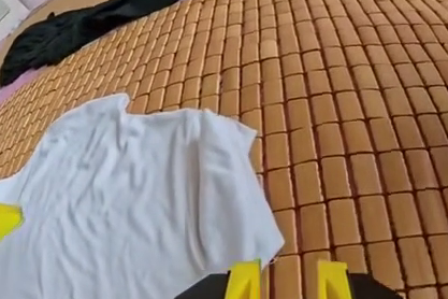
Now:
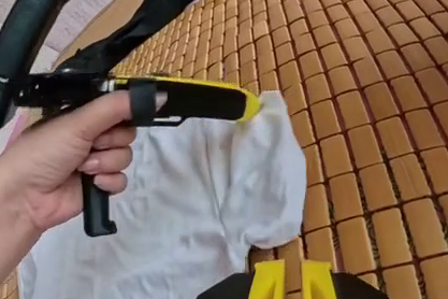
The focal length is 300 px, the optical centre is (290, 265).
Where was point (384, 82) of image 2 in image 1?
[399, 151]
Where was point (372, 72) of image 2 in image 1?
[388, 136]
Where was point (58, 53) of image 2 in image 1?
[28, 11]
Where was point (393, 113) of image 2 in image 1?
[406, 188]
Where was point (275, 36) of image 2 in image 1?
[285, 62]
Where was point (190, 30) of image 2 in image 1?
[185, 25]
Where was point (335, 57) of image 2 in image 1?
[351, 108]
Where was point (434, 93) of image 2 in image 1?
[446, 175]
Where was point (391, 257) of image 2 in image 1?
out of view
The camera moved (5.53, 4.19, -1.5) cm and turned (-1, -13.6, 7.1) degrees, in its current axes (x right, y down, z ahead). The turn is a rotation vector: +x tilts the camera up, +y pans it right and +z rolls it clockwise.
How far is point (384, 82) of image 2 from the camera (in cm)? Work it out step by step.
Match in image 1: (399, 151)
Lens distortion: too large to triangulate
Depth ~ 23.2 cm
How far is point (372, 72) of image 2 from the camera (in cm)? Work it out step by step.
Match in image 1: (388, 136)
Lens distortion: too large to triangulate
Depth ~ 23.8 cm
